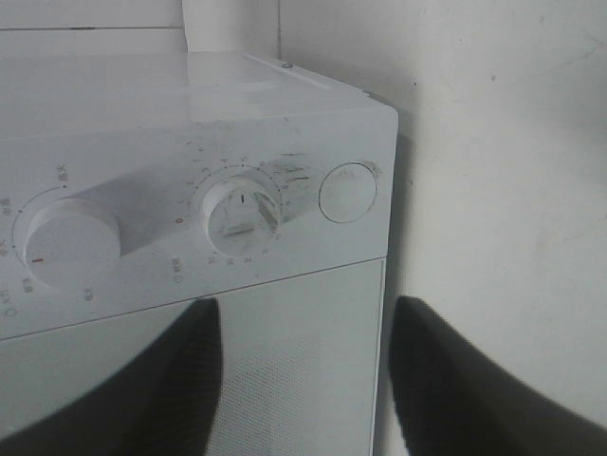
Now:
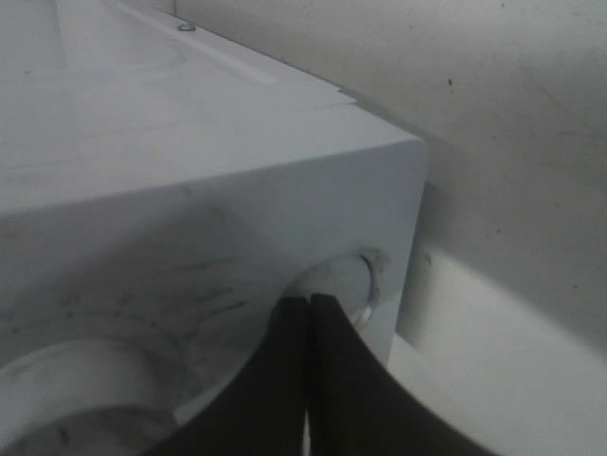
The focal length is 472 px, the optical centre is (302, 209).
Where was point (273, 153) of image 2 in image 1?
[322, 110]
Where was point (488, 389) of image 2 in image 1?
[438, 246]
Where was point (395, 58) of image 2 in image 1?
[393, 75]
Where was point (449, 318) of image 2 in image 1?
[421, 213]
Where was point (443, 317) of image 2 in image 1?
[418, 214]
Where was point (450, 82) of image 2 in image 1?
[415, 84]
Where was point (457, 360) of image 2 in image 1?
[425, 236]
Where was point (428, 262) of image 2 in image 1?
[411, 184]
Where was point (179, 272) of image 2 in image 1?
[282, 156]
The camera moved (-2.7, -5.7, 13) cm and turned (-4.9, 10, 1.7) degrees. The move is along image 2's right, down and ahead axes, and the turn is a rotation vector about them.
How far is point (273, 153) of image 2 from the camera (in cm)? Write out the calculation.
In image 1: (322, 110)
Lens distortion: small
With the camera's turn undone = (322, 110) rotated by (4.9, -10, -1.7) degrees = (235, 67)
Shift in y = 67 - 153 = -86 px
Pixels from centre = 67 - 209 = -142 px
Depth = (focal length * move down - pixels from centre * move ahead) / shift = (472 * (-5.7) - (-142) * 13) / (-86) = (-2690.4 - (-1846)) / (-86) = -844.4 / (-86) = 9.8 cm
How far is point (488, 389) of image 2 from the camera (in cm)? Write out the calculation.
In image 1: (438, 246)
Lens distortion: small
With the camera's turn undone = (438, 246) rotated by (4.9, -10, -1.7) degrees = (352, 202)
Shift in y = 202 - 389 = -187 px
Pixels from centre = 202 - 209 = -7 px
Depth = (focal length * move down - pixels from centre * move ahead) / shift = (472 * (-5.7) - (-7) * 13) / (-187) = (-2690.4 - (-91)) / (-187) = -2599.4 / (-187) = 13.9 cm
